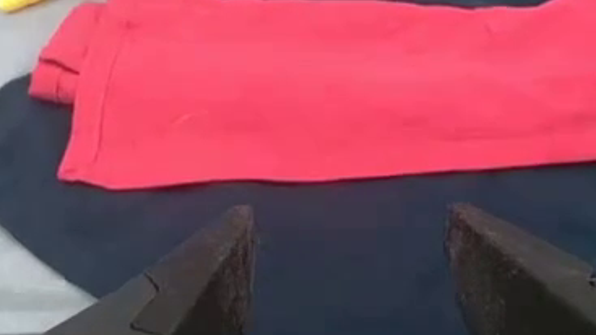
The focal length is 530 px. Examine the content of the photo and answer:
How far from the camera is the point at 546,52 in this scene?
0.270 metres

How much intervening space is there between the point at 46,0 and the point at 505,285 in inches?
13.72

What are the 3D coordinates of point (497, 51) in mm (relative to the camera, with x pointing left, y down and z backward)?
(-107, -62, -279)

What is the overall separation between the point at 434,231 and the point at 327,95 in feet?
0.278

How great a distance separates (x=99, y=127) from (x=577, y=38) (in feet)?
0.811

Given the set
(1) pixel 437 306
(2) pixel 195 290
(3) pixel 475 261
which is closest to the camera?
(2) pixel 195 290

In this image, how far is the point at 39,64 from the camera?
26.0 centimetres

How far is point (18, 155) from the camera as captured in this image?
0.776 feet

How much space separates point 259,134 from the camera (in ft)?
0.790

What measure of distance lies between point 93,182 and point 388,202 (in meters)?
0.124

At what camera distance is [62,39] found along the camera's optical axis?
275 mm

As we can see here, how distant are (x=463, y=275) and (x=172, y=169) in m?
0.153

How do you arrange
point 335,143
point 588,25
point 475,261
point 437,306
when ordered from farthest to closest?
point 588,25 → point 335,143 → point 437,306 → point 475,261

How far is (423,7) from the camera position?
0.313 metres

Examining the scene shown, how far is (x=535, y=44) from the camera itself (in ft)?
0.911

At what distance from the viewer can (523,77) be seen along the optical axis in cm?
25.6

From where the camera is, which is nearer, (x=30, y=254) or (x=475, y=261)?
(x=475, y=261)

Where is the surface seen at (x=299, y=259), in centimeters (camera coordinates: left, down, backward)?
(-0.1, 3.3, -19.7)

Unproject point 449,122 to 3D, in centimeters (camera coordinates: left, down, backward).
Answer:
(-7.0, -2.1, -24.2)

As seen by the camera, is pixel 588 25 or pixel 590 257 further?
pixel 588 25

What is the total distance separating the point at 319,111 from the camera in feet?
0.805

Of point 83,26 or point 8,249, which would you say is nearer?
point 8,249

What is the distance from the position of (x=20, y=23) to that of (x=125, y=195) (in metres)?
0.175
